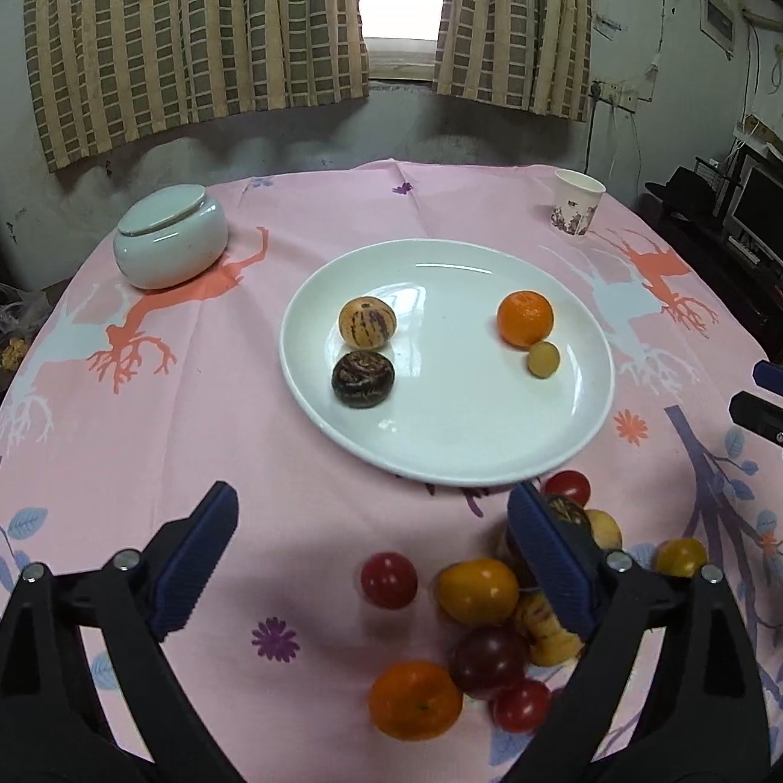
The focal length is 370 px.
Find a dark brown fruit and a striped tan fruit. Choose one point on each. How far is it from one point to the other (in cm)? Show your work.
Dark brown fruit: at (363, 378), depth ≈ 23.8 cm
Striped tan fruit: at (367, 323), depth ≈ 25.8 cm
Offset in the image plane ≈ 3.9 cm
Depth offset = 25.8 - 23.8 = 2.0 cm
Total distance = √(offset in the image plane² + depth offset²) = √(3.9² + 2.0²) = 4.4 cm
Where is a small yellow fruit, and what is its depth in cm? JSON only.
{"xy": [544, 360], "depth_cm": 25.5}
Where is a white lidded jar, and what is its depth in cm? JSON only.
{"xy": [170, 238], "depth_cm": 31.6}
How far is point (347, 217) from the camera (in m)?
0.424
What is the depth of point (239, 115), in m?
0.747
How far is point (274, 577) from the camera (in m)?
0.184
